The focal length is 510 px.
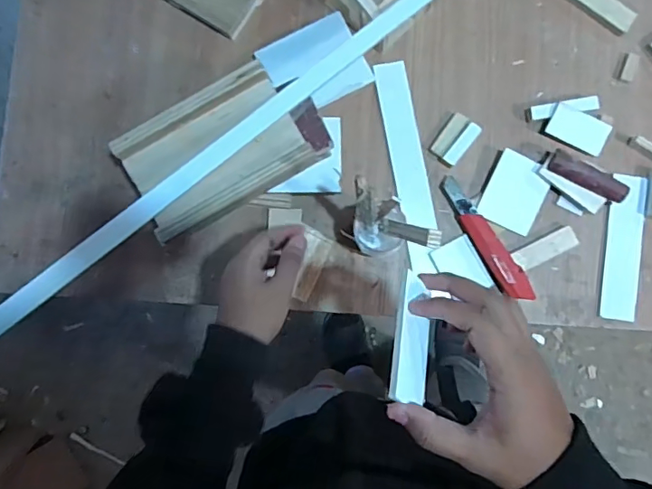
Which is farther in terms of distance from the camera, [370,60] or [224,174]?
[370,60]

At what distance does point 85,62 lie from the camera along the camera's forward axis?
0.710m

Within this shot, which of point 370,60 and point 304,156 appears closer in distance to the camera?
point 304,156

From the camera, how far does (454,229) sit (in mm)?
675

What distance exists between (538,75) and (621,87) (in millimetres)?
112

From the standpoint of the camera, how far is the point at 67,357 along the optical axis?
1.488m

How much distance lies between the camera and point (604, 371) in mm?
1365

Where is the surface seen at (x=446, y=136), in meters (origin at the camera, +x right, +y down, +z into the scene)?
(0.160, -0.144, 0.671)

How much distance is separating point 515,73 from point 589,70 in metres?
0.099

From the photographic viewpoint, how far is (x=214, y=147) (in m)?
0.586

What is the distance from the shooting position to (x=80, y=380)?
149.1 cm

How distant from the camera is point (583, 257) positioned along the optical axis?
2.153 ft

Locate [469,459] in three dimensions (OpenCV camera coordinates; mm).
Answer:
(88, 131, 317)

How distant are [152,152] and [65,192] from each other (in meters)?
0.208

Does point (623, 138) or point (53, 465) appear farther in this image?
point (53, 465)

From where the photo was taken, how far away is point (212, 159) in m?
0.586

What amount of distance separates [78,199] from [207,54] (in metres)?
0.274

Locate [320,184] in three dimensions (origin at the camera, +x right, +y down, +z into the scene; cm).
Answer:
(-0.6, -7.7, 64.3)

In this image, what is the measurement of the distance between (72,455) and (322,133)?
4.101 ft

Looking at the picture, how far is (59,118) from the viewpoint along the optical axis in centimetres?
71.9

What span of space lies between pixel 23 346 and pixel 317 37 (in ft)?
4.207

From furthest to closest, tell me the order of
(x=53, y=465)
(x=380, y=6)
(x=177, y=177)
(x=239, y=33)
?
1. (x=53, y=465)
2. (x=239, y=33)
3. (x=380, y=6)
4. (x=177, y=177)

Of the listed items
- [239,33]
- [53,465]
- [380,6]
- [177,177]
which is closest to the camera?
[177,177]
